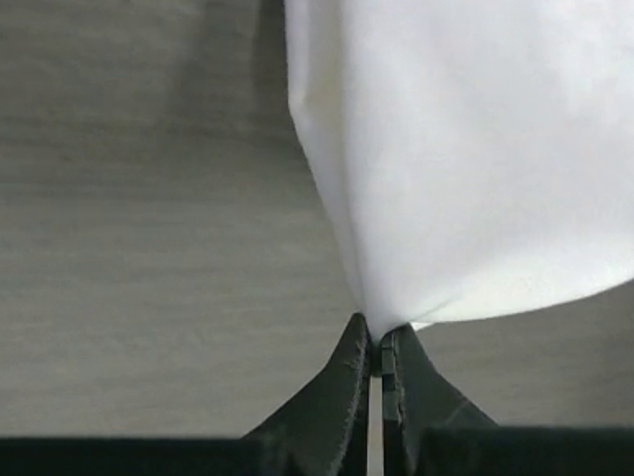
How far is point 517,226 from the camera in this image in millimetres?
206

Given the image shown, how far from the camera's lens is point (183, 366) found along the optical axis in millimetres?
212

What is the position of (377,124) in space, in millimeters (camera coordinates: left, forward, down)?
(-17, 180, -32)

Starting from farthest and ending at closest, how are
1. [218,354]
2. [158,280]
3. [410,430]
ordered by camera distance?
[218,354]
[158,280]
[410,430]

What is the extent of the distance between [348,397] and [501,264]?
0.122 metres

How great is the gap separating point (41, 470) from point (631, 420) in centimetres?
38.5

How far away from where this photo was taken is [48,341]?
190 mm

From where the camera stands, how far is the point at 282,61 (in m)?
0.179

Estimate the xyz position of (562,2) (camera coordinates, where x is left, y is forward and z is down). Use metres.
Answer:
(-0.076, 0.193, -0.073)

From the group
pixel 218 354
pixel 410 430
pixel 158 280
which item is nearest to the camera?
pixel 410 430

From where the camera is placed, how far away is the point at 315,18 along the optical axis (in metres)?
0.168

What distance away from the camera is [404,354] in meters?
0.117

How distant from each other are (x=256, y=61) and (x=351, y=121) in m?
0.030

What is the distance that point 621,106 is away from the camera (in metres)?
0.214

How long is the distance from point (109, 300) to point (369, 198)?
0.080m

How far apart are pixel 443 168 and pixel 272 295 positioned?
2.70 inches

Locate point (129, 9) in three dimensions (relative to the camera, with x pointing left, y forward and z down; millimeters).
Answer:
(44, 160, -54)

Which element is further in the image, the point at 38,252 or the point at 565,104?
the point at 565,104

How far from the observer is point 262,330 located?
0.715 feet

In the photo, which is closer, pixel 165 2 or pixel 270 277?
pixel 165 2

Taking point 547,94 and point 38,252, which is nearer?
point 38,252

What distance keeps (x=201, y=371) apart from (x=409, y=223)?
0.086 metres

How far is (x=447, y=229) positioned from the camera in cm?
19.3
